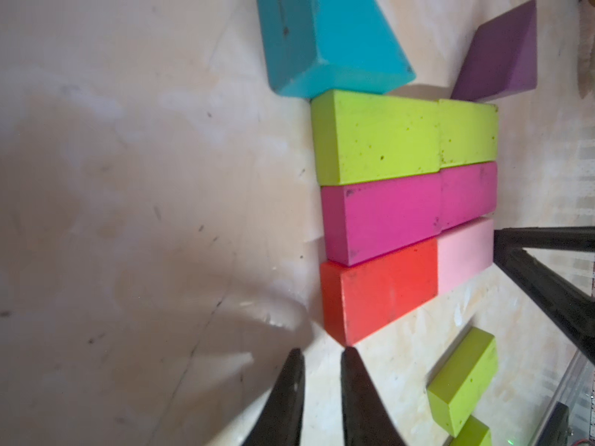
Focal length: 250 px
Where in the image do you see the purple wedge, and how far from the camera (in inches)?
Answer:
(497, 58), 4.7 inches
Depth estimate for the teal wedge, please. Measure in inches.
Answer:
2.4 inches.
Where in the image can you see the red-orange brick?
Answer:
(378, 289)
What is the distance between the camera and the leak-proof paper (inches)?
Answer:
No leak-proof paper visible.
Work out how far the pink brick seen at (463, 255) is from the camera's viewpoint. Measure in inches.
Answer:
5.1 inches.
